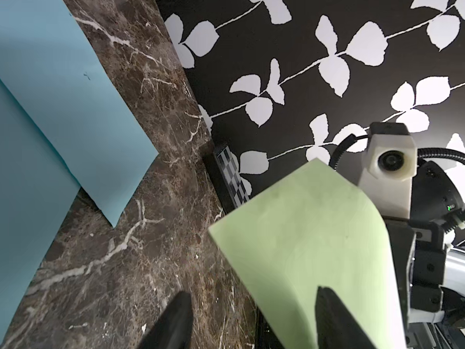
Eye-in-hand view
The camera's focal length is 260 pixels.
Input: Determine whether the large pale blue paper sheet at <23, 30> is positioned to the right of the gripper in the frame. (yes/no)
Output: no
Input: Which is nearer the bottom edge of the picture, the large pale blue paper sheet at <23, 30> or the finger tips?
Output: the finger tips
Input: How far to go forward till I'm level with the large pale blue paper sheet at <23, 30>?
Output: 0.198 meters
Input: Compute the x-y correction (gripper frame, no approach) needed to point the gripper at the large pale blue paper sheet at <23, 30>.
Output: left: 0.209 meters, then up: 0.072 meters
